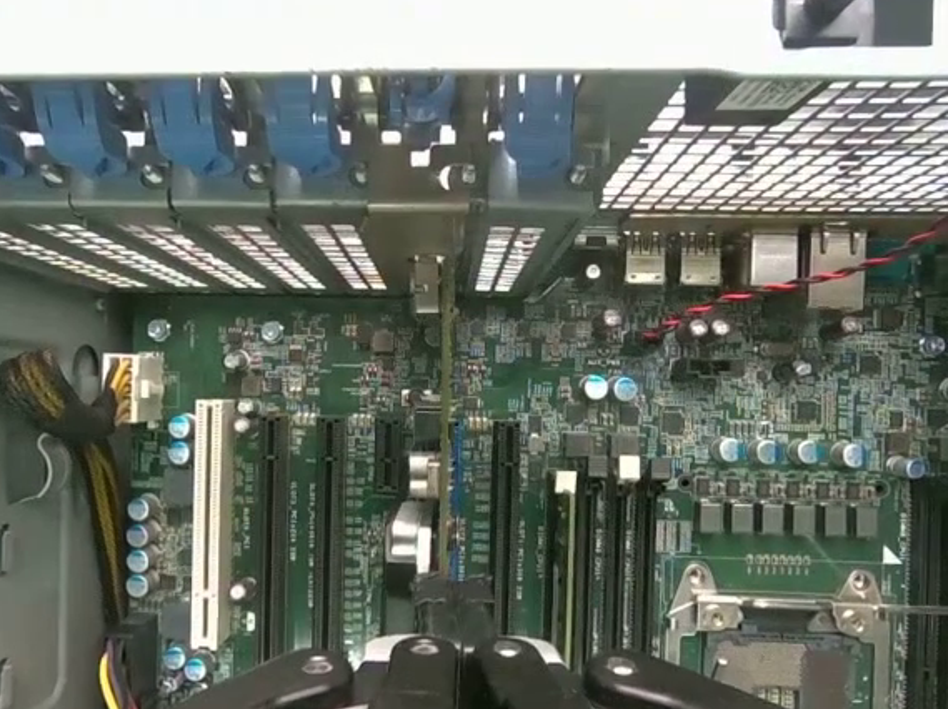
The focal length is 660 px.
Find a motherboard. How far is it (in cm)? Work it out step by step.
Position in the image: (690, 498)
Endpoints: (134, 477), (915, 506)
Size in the image = sqrt((915 - 134)^2 + (506 - 477)^2) = 782 px
Physical size: about 27.3 cm
Depth = focal length * physical size / size in the image = 660 * 27.3 / 782 = 23.0 cm
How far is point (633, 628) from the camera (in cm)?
22.5
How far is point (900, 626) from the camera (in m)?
0.222
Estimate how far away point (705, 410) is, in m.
0.226
